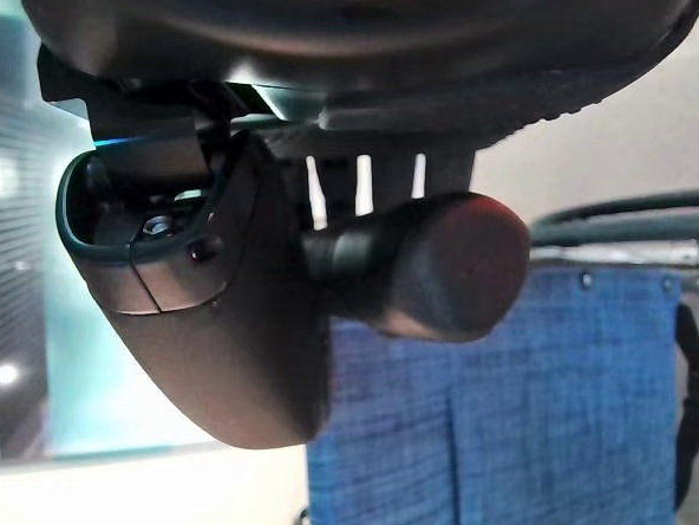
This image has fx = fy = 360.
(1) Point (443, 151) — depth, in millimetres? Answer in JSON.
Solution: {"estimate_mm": 86}
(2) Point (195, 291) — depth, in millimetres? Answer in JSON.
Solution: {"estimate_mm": 56}
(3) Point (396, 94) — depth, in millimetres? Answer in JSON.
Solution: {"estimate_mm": 51}
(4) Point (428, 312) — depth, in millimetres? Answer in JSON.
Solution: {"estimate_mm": 75}
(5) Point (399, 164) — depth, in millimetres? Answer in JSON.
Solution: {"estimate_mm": 101}
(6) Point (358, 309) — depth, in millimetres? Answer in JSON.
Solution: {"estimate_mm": 95}
